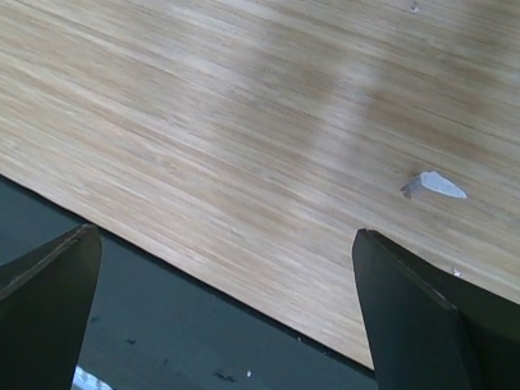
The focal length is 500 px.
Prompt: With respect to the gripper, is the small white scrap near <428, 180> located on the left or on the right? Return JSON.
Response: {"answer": "right"}

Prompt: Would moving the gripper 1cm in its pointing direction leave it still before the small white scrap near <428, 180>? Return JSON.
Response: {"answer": true}

